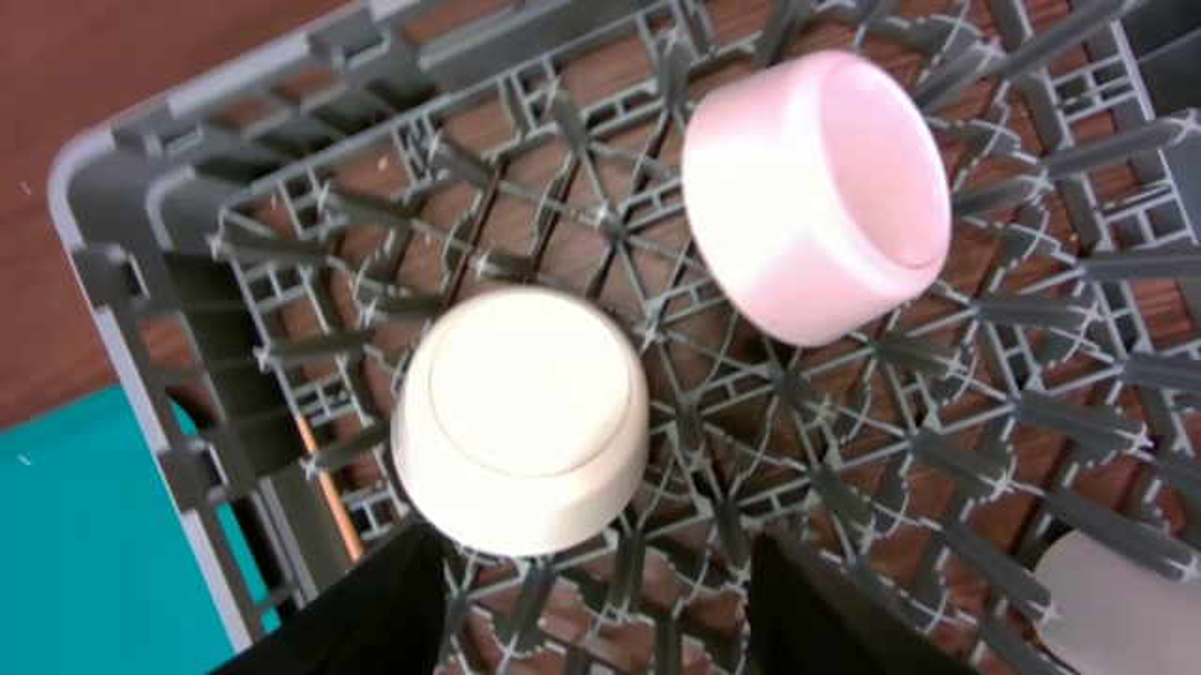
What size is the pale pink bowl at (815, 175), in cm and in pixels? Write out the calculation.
Actual size ≈ 9.8 cm
Opposite edges: (757, 76), (877, 316)
Size in the image = √((877 - 757)² + (316 - 76)²) = 268 px
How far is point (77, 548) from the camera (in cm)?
38.0
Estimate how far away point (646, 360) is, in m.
0.32
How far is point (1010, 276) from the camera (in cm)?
30.2
